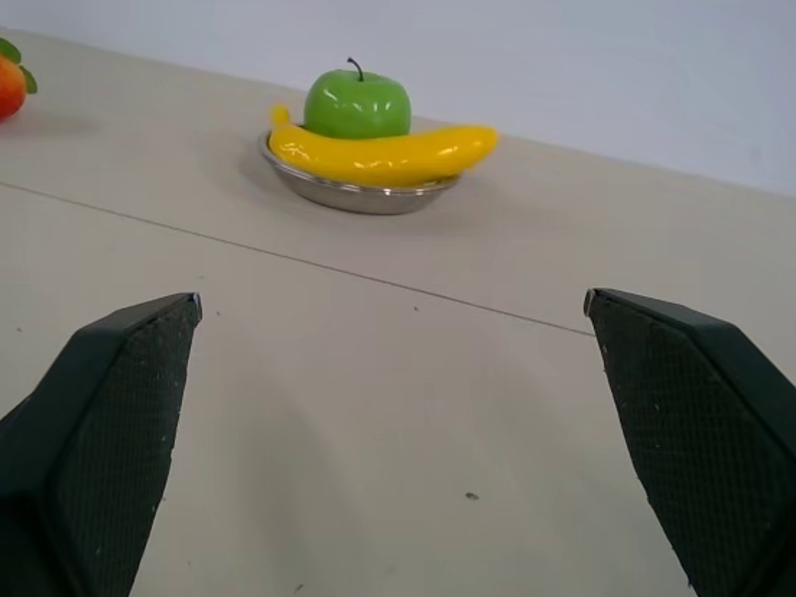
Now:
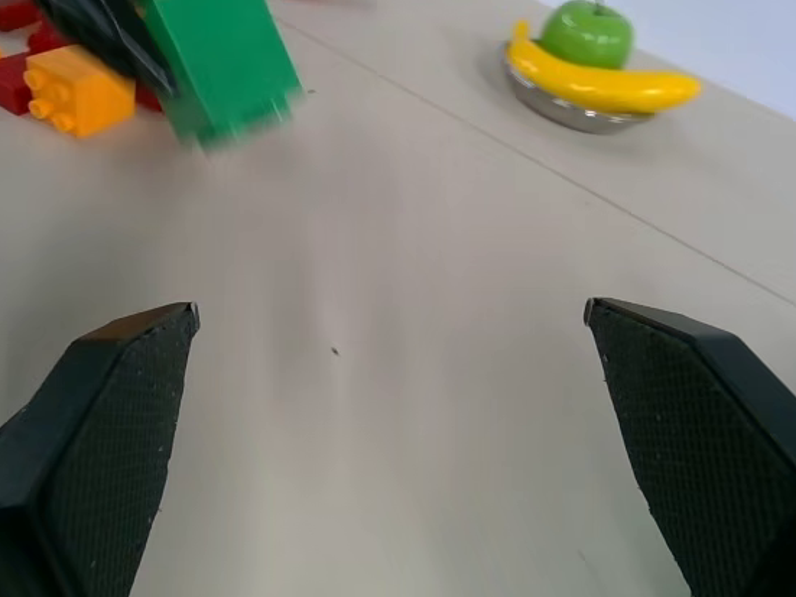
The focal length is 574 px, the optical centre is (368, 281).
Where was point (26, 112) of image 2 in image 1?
out of view
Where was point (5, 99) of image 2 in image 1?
out of view
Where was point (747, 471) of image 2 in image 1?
on the gripper
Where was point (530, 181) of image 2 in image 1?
[334, 299]
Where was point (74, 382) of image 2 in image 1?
on the gripper
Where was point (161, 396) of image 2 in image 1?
on the gripper
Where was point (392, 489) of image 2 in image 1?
out of view
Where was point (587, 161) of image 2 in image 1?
[401, 250]
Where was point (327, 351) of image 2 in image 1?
out of view
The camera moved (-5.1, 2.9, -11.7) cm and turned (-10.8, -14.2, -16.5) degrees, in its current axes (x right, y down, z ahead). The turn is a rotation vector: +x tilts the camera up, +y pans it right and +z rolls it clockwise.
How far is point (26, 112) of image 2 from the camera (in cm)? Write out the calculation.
Same point in image 1: out of view, so can't triangulate
Estimated depth ~ 29.1 cm
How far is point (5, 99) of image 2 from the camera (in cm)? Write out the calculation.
Same point in image 1: out of view, so can't triangulate
Estimated depth ~ 28.4 cm
